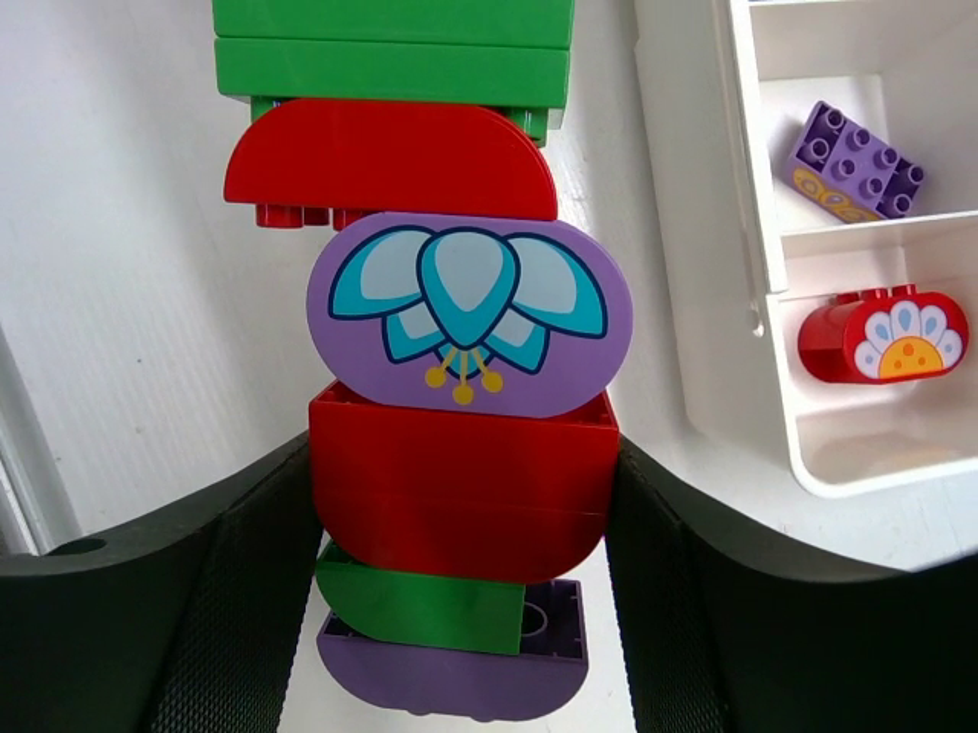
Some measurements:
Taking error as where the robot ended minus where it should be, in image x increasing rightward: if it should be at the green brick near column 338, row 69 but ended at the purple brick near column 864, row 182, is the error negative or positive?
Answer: Positive.
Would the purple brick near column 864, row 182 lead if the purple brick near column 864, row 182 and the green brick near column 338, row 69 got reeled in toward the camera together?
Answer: No.
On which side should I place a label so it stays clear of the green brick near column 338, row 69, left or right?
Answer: Right.
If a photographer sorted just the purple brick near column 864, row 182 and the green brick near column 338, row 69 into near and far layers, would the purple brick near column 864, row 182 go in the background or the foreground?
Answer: The background.
